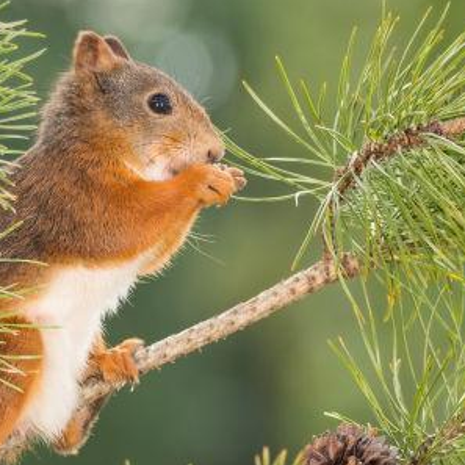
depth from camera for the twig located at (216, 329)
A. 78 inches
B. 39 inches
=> B. 39 inches
